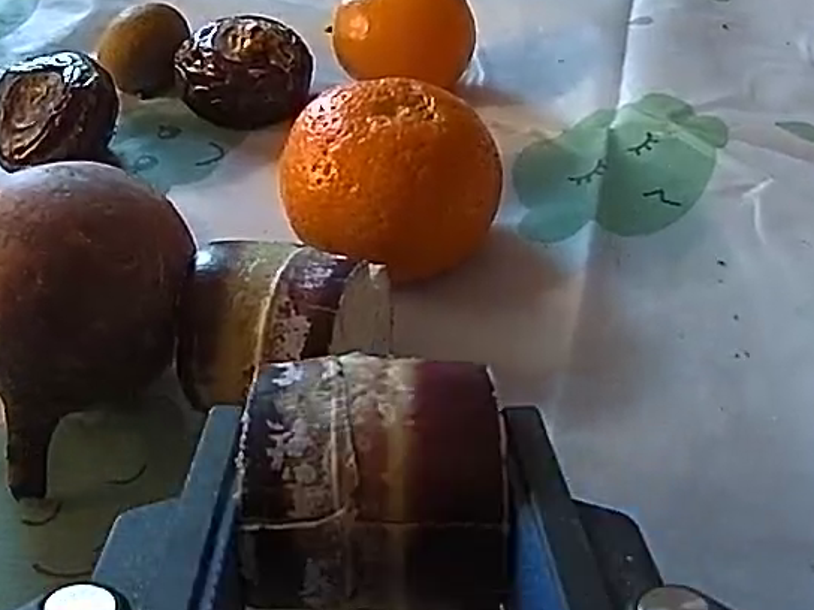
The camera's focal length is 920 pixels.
**Question:** Is the brown fruit at <243, 72> narrow enough for fingers limited to a 0.07 metres opening?
**Answer:** yep

**Question:** Does the brown fruit at <243, 72> have to shift right or left so it's in the horizontal middle of the photo?
**Answer:** right

